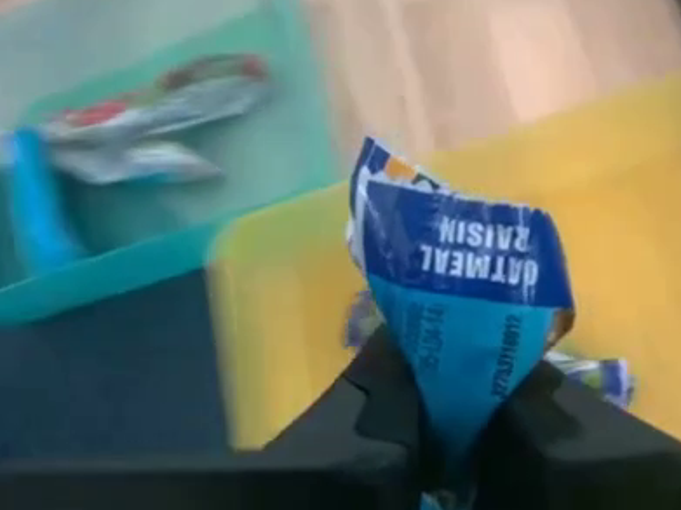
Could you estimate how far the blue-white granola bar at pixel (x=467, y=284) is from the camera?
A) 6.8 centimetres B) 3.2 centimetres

A

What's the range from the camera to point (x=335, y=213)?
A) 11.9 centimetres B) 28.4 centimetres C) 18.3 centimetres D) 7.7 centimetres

B

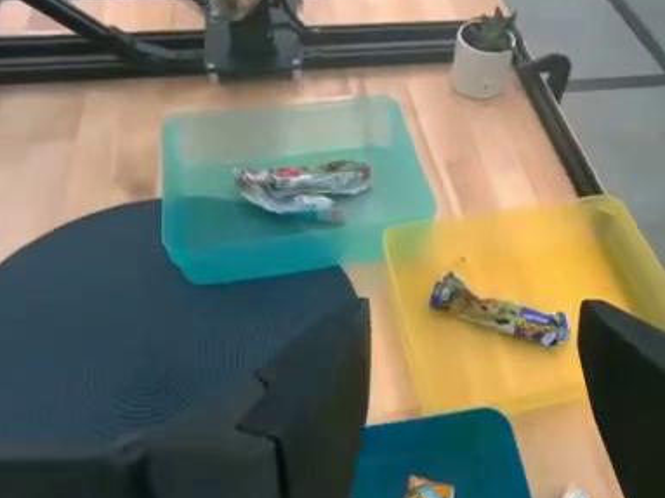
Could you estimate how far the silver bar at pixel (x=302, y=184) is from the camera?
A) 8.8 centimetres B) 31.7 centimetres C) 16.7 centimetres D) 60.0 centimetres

D

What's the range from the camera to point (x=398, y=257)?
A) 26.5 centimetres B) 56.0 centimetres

B

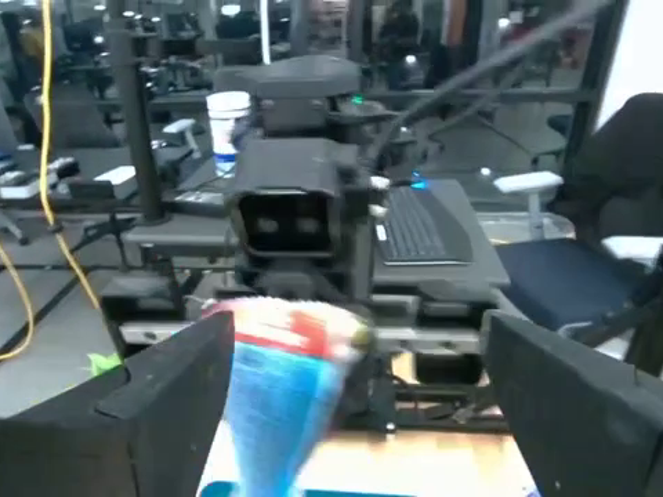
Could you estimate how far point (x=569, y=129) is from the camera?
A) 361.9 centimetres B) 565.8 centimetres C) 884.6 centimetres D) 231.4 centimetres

A

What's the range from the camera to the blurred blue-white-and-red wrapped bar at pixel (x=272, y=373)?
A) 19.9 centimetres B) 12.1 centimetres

B

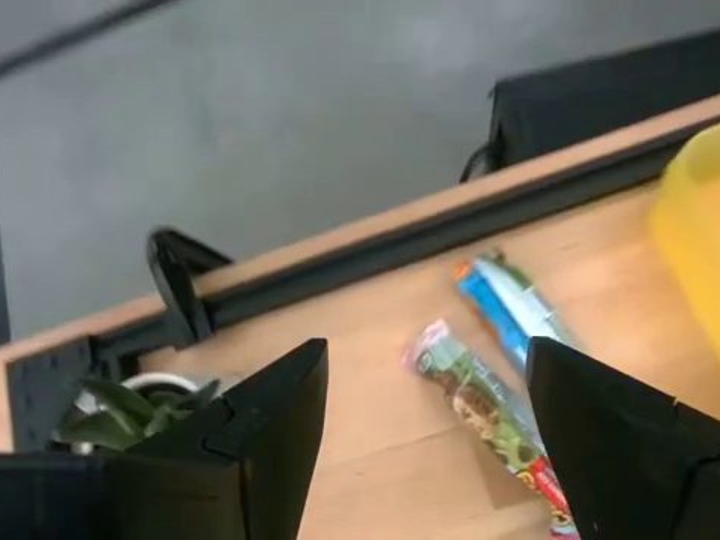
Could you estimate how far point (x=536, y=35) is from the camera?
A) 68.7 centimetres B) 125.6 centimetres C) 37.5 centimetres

B

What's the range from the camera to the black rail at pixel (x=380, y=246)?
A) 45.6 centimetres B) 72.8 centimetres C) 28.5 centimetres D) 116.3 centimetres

C

